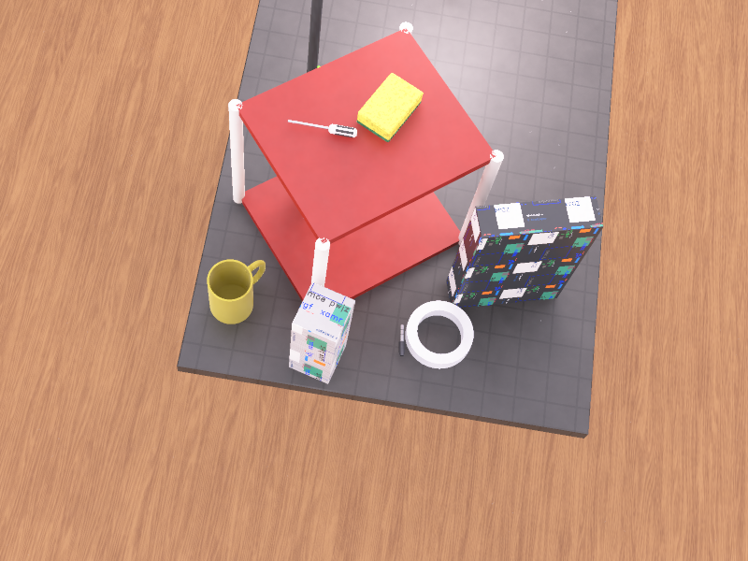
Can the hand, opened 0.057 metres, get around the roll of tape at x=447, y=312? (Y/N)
N

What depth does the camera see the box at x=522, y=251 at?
Roughly 1.66 metres

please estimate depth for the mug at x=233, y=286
Roughly 1.83 metres

